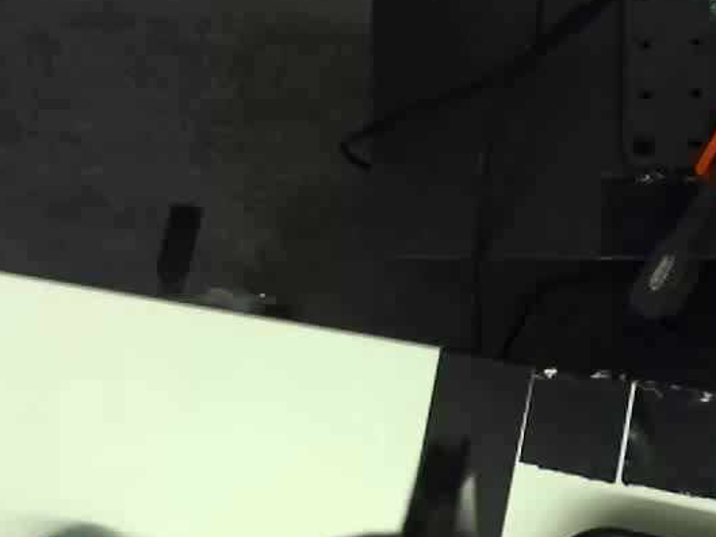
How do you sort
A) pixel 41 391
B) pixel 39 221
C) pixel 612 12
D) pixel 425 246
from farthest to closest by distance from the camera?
pixel 39 221 > pixel 41 391 > pixel 425 246 > pixel 612 12

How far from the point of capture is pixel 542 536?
48.0 centimetres

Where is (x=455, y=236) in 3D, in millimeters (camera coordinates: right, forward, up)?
(52, 528, 17)

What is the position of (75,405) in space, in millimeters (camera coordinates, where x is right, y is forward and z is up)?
(-154, 585, -77)

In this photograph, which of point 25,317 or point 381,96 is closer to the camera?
point 381,96

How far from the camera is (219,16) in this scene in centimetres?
151.4

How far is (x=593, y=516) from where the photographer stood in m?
0.471

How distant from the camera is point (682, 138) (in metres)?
0.484

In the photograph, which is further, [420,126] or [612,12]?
[420,126]

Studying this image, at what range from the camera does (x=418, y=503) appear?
0.432 ft

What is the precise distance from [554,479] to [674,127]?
18.7 centimetres

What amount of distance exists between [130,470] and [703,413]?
0.312 meters

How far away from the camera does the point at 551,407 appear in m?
0.484

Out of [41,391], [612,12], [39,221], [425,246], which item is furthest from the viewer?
[39,221]

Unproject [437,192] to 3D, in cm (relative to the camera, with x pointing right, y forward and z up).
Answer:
(4.3, 53.4, 4.0)

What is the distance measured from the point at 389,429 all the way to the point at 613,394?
0.389 ft

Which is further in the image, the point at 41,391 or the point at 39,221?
the point at 39,221

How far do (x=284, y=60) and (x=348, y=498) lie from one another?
104.1cm

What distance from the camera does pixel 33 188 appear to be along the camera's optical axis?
5.275 feet

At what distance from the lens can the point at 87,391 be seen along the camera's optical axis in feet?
1.911

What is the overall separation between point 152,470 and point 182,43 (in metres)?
1.070

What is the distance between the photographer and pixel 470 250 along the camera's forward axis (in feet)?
1.717

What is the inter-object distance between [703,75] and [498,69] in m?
0.106
